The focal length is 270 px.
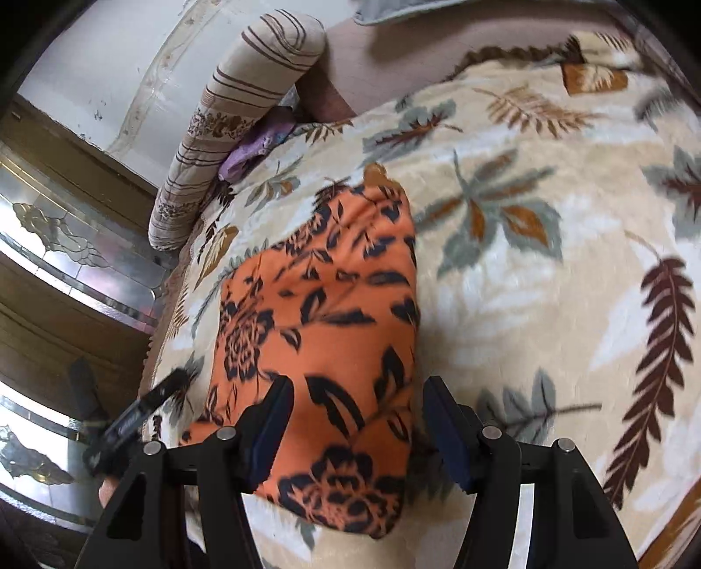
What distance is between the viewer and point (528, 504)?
0.336ft

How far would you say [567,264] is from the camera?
15.2cm

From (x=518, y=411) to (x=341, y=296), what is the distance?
0.468 ft

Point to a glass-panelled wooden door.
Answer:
[65,245]

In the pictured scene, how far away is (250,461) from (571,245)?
0.23m

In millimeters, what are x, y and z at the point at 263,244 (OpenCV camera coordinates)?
(-143, -100, 393)

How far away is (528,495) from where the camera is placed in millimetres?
106

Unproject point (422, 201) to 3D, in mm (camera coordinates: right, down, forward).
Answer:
(67, -107, 249)

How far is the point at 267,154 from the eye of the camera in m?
0.49

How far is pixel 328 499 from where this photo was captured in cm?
12.4

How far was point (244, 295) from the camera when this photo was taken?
281 mm

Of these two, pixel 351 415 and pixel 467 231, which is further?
pixel 467 231

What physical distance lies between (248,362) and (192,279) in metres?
0.46

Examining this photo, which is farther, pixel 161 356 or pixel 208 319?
pixel 161 356

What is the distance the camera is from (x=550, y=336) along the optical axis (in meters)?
0.14

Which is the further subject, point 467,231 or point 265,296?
point 265,296

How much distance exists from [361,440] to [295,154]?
51.0 centimetres

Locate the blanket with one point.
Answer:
(547, 285)

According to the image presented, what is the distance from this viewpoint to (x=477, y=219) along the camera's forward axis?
209mm
